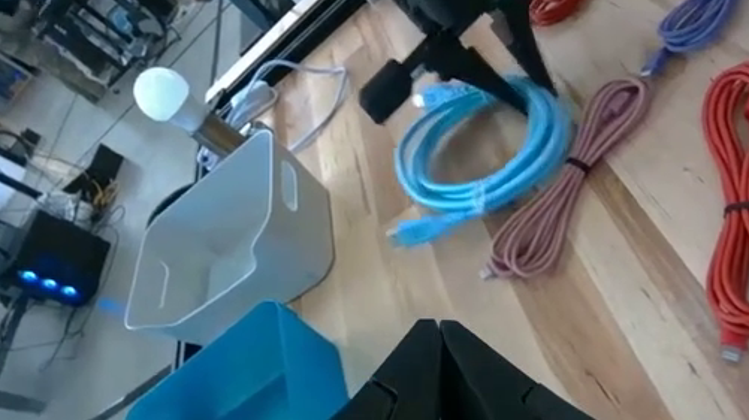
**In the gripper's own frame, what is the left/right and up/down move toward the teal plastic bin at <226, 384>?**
Left 15.6 cm; down 17.4 cm

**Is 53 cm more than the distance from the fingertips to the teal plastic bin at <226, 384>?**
Yes

